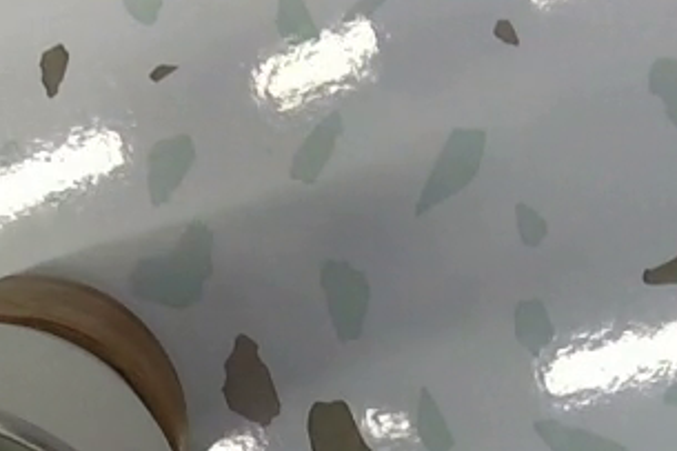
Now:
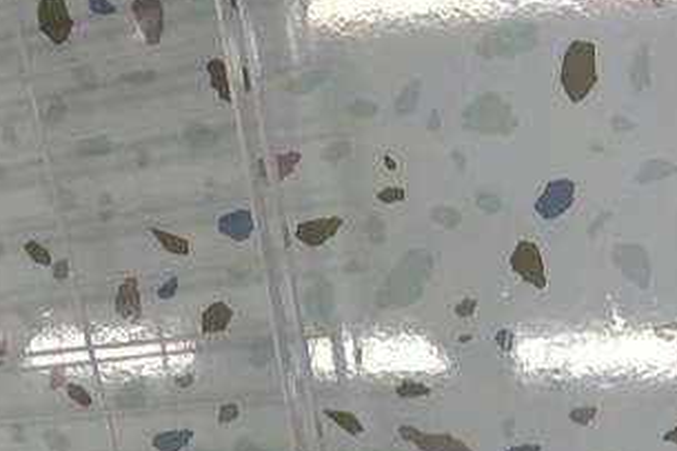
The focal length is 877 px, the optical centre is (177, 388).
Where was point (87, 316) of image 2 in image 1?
out of view
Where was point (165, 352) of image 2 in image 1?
out of view
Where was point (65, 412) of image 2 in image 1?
out of view
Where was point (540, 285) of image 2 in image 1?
out of view
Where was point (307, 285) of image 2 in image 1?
out of view
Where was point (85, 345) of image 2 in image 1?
out of view
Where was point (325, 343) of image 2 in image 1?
out of view
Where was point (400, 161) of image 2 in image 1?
out of view
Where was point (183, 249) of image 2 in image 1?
out of view
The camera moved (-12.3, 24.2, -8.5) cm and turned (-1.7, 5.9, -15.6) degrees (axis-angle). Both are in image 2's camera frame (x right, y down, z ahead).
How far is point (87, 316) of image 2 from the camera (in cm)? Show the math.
In image 1: out of view, so can't triangulate
Depth by eye ≈ 39.1 cm
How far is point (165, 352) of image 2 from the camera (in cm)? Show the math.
In image 1: out of view, so can't triangulate
Depth by eye ≈ 38.7 cm
